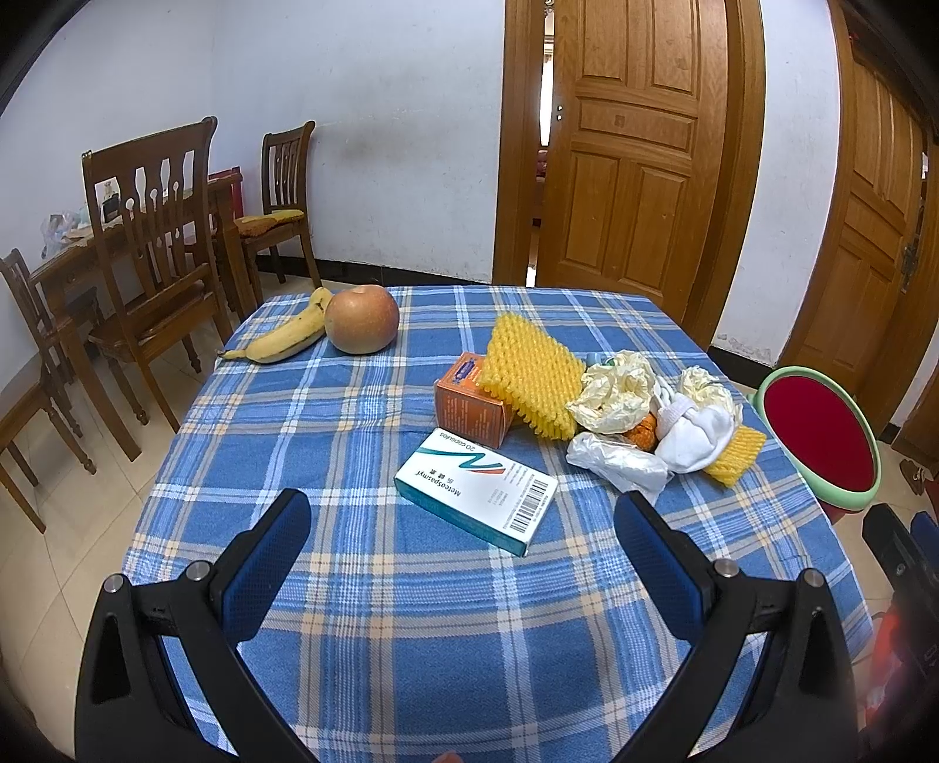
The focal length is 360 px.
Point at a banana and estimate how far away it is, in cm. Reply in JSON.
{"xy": [281, 338], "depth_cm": 32.2}
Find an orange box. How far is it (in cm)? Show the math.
Location: (469, 400)
Opposite edges: (437, 380), (513, 414)
Span in the image = √((513 − 437)² + (414 − 380)²) = 83 px
Real span ≈ 5.6 cm
Depth = focal length × real span / span in the image = 360 × 5.6 / 83 = 24.3 cm
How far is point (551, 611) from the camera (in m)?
0.164
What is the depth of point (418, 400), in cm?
29.4
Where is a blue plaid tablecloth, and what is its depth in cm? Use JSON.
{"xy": [364, 621], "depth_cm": 15.6}
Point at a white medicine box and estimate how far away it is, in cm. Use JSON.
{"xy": [476, 489], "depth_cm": 20.7}
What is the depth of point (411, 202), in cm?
144.9
